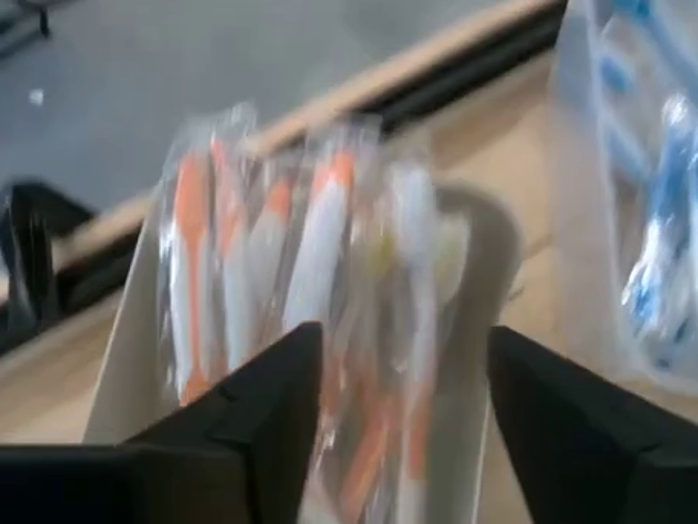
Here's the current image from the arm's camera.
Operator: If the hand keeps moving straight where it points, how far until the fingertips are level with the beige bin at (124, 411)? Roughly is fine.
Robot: 4 cm
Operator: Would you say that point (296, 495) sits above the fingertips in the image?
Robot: No
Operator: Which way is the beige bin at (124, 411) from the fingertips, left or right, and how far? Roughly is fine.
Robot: Left 9 cm
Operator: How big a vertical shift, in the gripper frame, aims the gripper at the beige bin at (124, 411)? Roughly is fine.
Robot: Down 5 cm
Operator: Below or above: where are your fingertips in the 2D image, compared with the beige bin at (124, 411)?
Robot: Above
